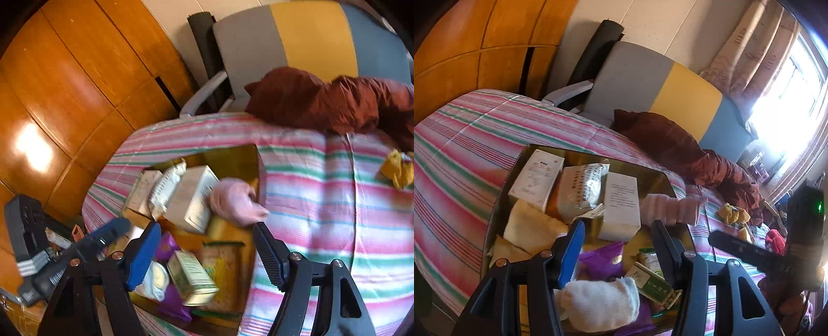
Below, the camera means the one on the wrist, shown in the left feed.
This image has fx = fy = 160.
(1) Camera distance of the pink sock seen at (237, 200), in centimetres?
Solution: It's about 18.0 centimetres away.
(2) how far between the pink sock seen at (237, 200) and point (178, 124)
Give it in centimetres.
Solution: Somewhere around 45.1 centimetres.
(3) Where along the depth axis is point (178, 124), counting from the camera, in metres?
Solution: About 0.544 metres from the camera.
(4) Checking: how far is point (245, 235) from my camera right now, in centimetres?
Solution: Depth: 21.6 centimetres.
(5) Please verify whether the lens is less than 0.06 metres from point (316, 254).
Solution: No.
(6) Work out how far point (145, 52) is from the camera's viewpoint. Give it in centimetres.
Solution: It's about 80.6 centimetres away.
